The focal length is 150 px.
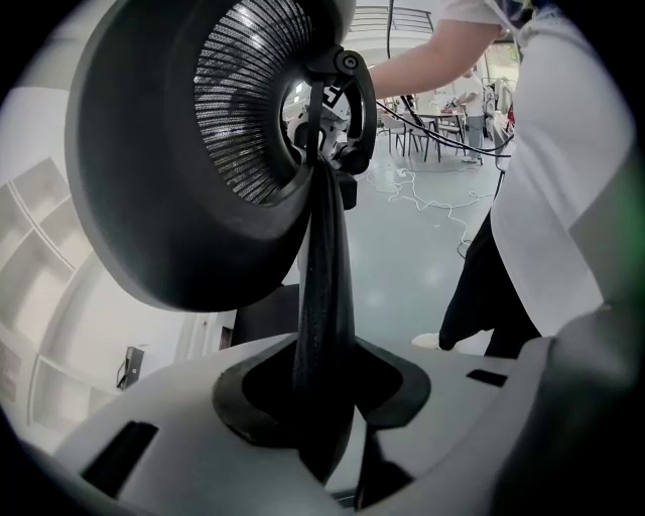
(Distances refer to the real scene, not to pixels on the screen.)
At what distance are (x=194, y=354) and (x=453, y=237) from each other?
1.688m

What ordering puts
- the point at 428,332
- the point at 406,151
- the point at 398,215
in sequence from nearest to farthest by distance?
the point at 428,332
the point at 398,215
the point at 406,151

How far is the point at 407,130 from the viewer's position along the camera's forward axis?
1840 millimetres

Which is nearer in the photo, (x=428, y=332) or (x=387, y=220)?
(x=428, y=332)

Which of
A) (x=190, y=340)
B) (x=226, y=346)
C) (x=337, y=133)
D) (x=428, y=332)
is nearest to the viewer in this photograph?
(x=337, y=133)

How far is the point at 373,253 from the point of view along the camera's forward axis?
3.847ft

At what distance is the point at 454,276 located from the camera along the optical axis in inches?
32.10

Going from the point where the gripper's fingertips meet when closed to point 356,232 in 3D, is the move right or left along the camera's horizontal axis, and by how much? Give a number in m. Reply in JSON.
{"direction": "right", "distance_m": 0.319}

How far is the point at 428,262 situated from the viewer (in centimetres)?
94.6

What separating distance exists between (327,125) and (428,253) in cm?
109.9

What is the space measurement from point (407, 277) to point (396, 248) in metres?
0.271

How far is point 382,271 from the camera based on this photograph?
1.046m

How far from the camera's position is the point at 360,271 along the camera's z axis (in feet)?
3.658

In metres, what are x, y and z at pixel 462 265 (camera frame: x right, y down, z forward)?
(0.971, 0.055, 0.831)

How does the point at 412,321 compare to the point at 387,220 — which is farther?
the point at 387,220

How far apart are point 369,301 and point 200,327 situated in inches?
36.44

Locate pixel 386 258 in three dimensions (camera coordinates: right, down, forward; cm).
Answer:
(49.1, 0.7, 109.8)

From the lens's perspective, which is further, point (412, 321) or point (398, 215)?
point (398, 215)

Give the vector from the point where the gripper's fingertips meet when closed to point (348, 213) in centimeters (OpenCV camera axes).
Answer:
(28.9, -55.1, 153.2)

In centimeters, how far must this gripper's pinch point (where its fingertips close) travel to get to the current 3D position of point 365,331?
86.5

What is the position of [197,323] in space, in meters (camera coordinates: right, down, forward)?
(-0.498, 0.262, 0.480)

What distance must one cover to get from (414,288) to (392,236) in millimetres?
500

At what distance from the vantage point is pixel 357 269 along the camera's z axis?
113.9cm

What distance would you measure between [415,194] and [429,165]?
0.858 m

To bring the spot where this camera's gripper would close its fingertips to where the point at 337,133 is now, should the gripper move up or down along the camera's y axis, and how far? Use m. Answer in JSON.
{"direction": "up", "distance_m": 0.309}

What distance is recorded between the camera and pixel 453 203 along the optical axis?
1.172m

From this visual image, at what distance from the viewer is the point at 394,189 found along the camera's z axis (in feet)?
5.236
